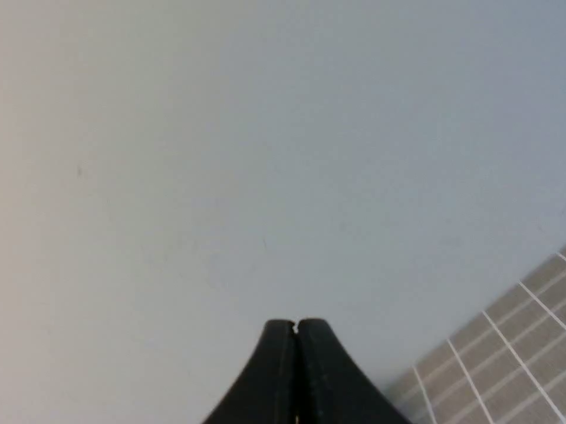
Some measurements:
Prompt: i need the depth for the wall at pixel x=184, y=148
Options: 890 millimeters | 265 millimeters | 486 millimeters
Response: 486 millimeters

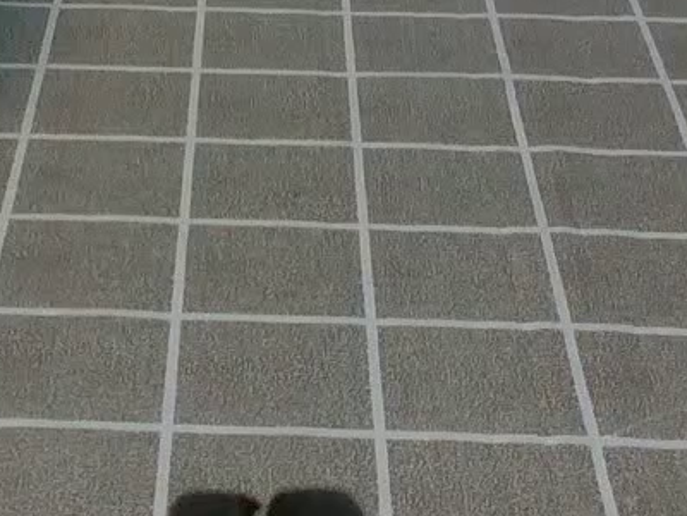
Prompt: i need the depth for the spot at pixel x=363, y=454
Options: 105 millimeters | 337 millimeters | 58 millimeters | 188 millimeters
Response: 337 millimeters

